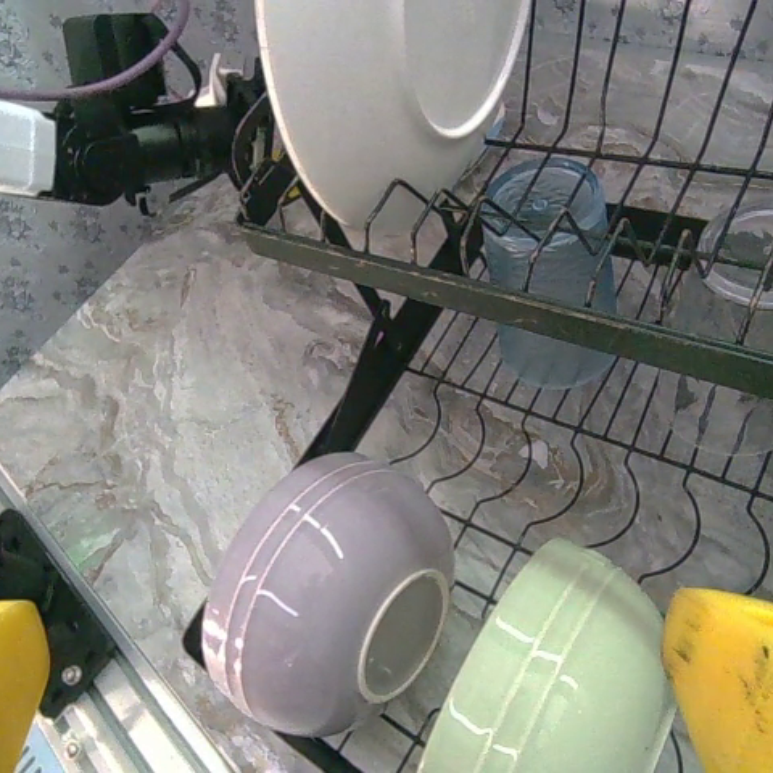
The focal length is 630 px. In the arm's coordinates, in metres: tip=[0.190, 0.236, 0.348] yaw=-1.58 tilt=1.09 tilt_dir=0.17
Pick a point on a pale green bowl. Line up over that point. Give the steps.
Pale green bowl: pixel (554, 678)
Where the gripper would land: (512, 738)
Offset right in the picture ~ 0.018 m
Offset up in the picture ~ 0.018 m
Picture right, in the arm's axes = (cos(yaw), sin(yaw)) = (cos(-1.58), sin(-1.58)) = (-0.009, -1.000)
Picture up, in the arm's axes = (-sin(yaw), cos(yaw)) = (1.000, -0.009)
Move = offset right * picture right + offset up * picture up = 0.018 * (-0.009, -1.000) + 0.018 * (1.000, -0.009) = (0.018, -0.018) m
Target = tip + move = (0.190, 0.236) + (0.018, -0.018) = (0.208, 0.218) m
Length of the move = sqrt(0.018**2 + (-0.018)**2) = 0.025 m
Lined up to begin with (within 0.02 m)? 0.025 >= 0.02, so no
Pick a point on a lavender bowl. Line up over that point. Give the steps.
Lavender bowl: pixel (314, 612)
Where the gripper would land: (512, 738)
Offset right in the picture ~ -0.082 m
Offset up in the picture ~ 0.056 m
Picture right, in the arm's axes = (cos(yaw), sin(yaw)) = (cos(-1.58), sin(-1.58)) = (-0.009, -1.000)
Picture up, in the arm's axes = (-sin(yaw), cos(yaw)) = (1.000, -0.009)
Move = offset right * picture right + offset up * picture up = -0.082 * (-0.009, -1.000) + 0.056 * (1.000, -0.009) = (0.057, 0.081) m
Target = tip + move = (0.190, 0.236) + (0.057, 0.081) = (0.247, 0.317) m
Length of the move = sqrt(0.057**2 + 0.081**2) = 0.099 m
Lined up to begin with (within 0.02 m)? 0.099 >= 0.02, so no
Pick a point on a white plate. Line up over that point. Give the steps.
White plate: pixel (385, 97)
Where the gripper would land: (512, 738)
Offset right in the picture ~ 0.005 m (as if seen from straight overhead; perspective puts the point's pixel left of the landing spot)
Offset up in the picture ~ 0.187 m
Picture right, in the arm's axes = (cos(yaw), sin(yaw)) = (cos(-1.58), sin(-1.58)) = (-0.009, -1.000)
Picture up, in the arm's axes = (-sin(yaw), cos(yaw)) = (1.000, -0.009)
Move = offset right * picture right + offset up * picture up = 0.005 * (-0.009, -1.000) + 0.187 * (1.000, -0.009) = (0.187, -0.007) m
Target = tip + move = (0.190, 0.236) + (0.187, -0.007) = (0.377, 0.229) m
Length of the move = sqrt(0.187**2 + (-0.007)**2) = 0.187 m
Lined up to begin with (within 0.02 m)? 0.187 >= 0.02, so no
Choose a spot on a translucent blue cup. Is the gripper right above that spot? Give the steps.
Translucent blue cup: pixel (549, 266)
Where the gripper would land: (512, 738)
Offset right in the picture ~ 0.056 m
Offset up in the picture ~ 0.226 m
Picture right, in the arm's axes = (cos(yaw), sin(yaw)) = (cos(-1.58), sin(-1.58)) = (-0.009, -1.000)
Picture up, in the arm's axes = (-sin(yaw), cos(yaw)) = (1.000, -0.009)
Move = offset right * picture right + offset up * picture up = 0.056 * (-0.009, -1.000) + 0.226 * (1.000, -0.009) = (0.225, -0.058) m
Target = tip + move = (0.190, 0.236) + (0.225, -0.058) = (0.415, 0.178) m
Length of the move = sqrt(0.225**2 + (-0.058)**2) = 0.232 m
Lined up (within 0.02 m)? 0.232 >= 0.02, so no
